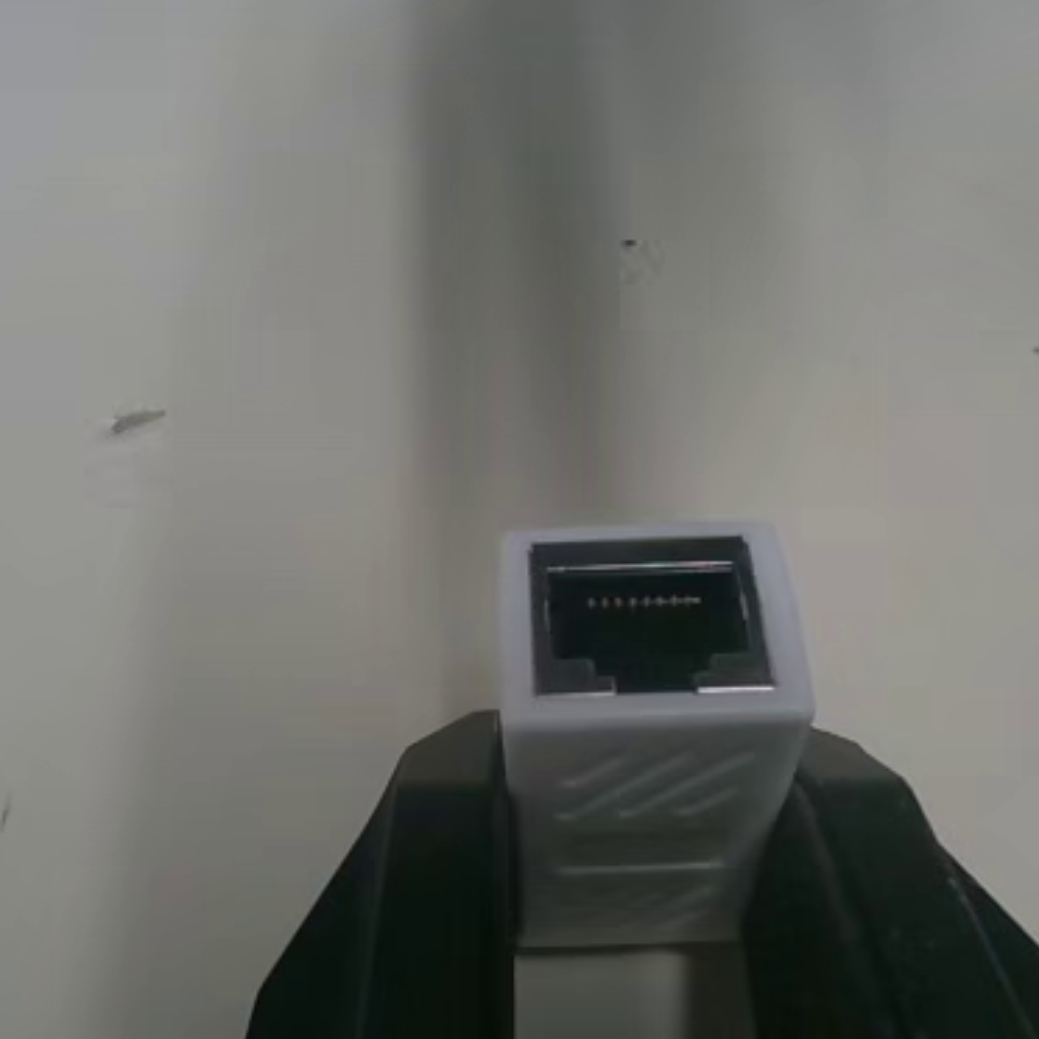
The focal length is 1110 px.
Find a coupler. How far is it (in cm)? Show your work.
Pixel: (652, 727)
Endpoints: (504, 740), (809, 730)
Size in pixels = √((809 − 504)² + (740 − 730)²) = 305 px
Actual size ≈ 2.0 cm
Depth = focal length × actual size / size in pixels = 1110 × 2.0 / 305 = 7.3 cm
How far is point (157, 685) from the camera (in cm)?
11.1
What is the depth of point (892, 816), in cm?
7.5
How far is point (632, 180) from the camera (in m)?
0.149
